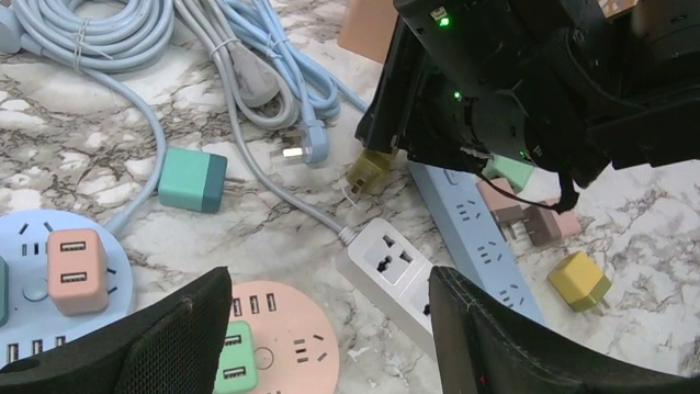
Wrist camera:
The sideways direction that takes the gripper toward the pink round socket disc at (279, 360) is left.
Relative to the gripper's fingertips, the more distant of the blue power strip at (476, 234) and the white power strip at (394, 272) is the blue power strip.
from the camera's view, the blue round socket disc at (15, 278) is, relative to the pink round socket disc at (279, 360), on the left.
